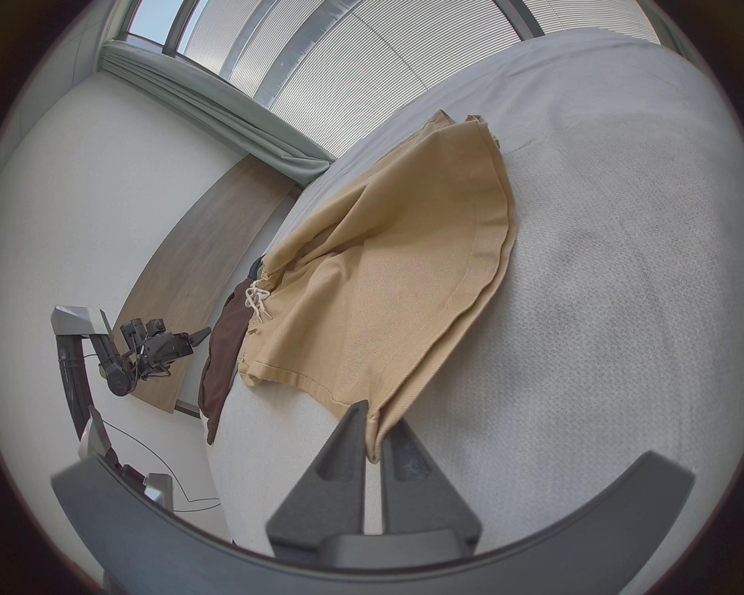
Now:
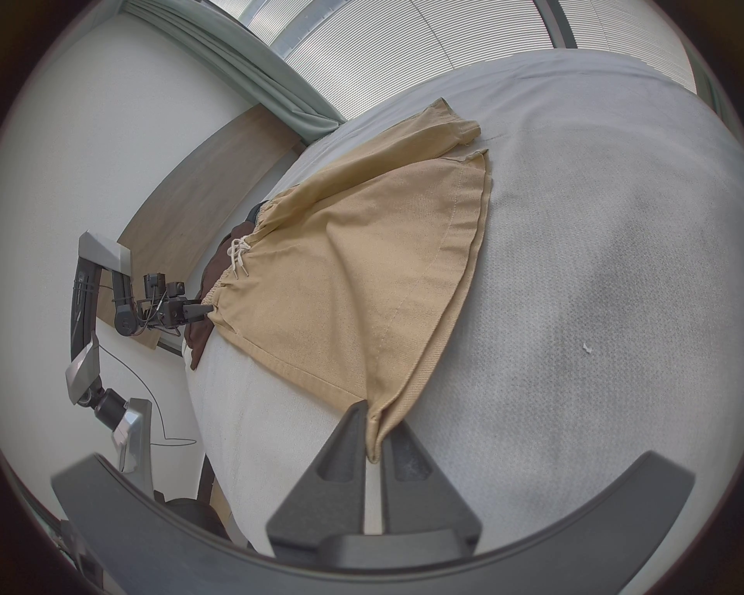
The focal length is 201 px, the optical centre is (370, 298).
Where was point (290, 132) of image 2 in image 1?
[283, 178]
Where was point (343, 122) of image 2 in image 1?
[334, 160]
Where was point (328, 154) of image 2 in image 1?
[323, 196]
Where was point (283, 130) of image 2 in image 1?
[276, 177]
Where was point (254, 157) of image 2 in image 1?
[252, 208]
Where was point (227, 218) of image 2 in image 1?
[232, 273]
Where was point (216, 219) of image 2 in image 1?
[221, 275]
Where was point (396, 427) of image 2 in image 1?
on the gripper
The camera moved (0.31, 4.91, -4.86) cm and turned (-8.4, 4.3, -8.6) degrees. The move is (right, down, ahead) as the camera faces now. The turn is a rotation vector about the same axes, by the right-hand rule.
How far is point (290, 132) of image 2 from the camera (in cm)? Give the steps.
In image 1: (283, 178)
Lens distortion: too large to triangulate
Estimated depth ~ 104.7 cm
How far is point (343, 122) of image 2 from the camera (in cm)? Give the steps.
In image 1: (334, 160)
Lens distortion: too large to triangulate
Estimated depth ~ 98.0 cm
